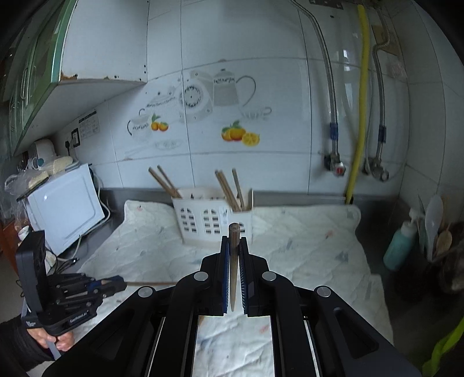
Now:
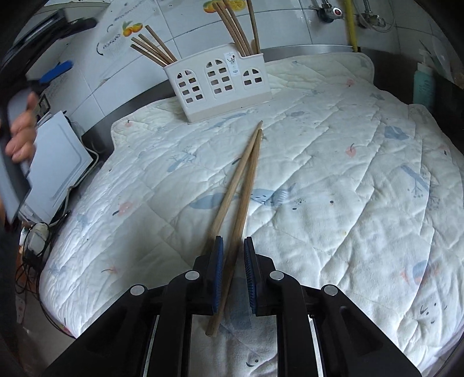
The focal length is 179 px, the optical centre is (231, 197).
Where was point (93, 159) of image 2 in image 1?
[104, 216]
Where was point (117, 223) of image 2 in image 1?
hidden
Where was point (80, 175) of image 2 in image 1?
[91, 226]
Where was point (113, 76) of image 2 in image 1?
[136, 160]
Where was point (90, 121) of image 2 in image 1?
[110, 181]
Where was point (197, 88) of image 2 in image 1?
[194, 224]
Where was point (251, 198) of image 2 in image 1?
hidden
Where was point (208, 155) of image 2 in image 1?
hidden
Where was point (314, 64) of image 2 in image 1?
[300, 215]
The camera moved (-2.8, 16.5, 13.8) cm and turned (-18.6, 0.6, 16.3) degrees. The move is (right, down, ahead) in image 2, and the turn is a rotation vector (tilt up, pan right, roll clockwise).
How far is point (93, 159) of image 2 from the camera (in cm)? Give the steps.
Same point in image 1: (104, 216)
Lens distortion: too large to triangulate
Estimated depth ≈ 49.8 cm
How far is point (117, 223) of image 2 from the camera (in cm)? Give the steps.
Same point in image 1: hidden, so can't triangulate
Estimated depth ≈ 19.7 cm
